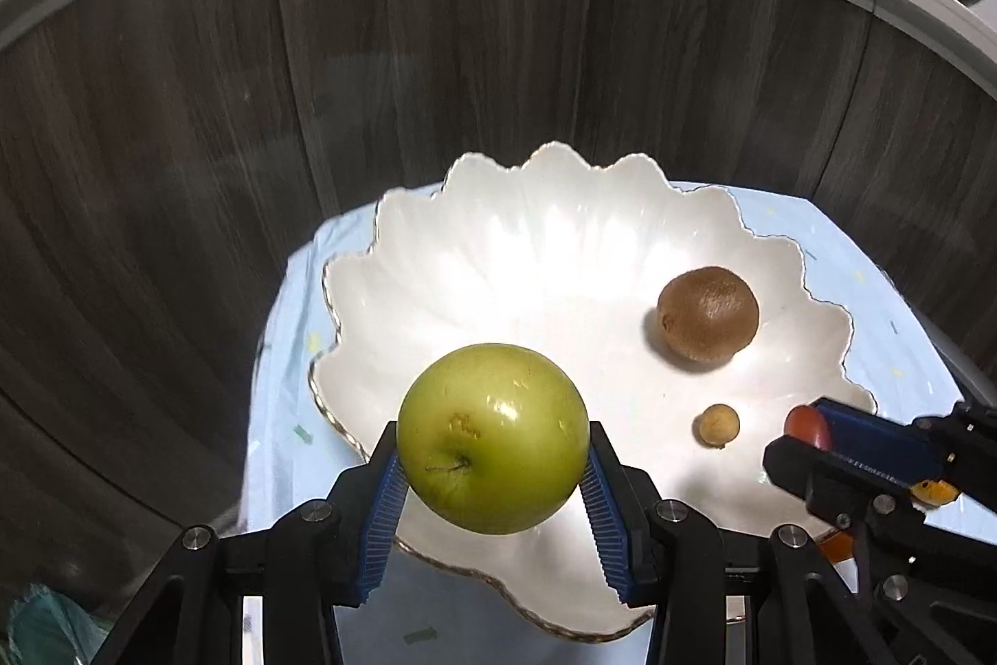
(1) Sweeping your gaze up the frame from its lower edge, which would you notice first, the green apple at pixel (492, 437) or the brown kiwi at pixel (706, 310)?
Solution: The green apple.
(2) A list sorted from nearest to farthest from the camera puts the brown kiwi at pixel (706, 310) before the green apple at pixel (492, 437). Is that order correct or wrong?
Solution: Wrong.
